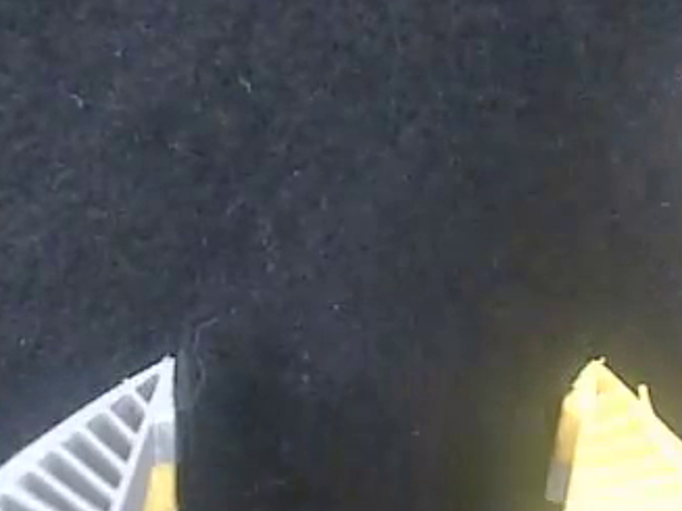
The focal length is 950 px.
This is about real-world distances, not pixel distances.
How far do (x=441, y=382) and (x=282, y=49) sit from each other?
61mm

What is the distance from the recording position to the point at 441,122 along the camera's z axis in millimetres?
160

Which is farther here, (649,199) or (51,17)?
(649,199)

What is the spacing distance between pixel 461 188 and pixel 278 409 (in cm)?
4.8

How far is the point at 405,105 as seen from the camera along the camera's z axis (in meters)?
0.16

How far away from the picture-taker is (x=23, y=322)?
0.465ft

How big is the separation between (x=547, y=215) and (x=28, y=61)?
8.9 cm

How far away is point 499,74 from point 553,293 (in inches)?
1.52

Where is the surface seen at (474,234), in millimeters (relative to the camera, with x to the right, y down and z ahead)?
(22, -4, 161)

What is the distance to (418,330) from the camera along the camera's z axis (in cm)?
15.9

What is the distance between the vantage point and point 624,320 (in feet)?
0.56

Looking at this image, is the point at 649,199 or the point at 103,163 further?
the point at 649,199

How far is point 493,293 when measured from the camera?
0.533ft

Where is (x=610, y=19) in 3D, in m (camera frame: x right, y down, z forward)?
(0.046, -0.041, 0.168)

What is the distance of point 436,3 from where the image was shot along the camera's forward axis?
0.16 meters

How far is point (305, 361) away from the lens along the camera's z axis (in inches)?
6.04

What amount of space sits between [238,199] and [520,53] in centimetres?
5.5

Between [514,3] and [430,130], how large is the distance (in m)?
0.03

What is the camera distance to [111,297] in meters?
0.14

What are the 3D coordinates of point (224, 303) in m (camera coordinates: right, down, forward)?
(-0.019, 0.008, 0.150)
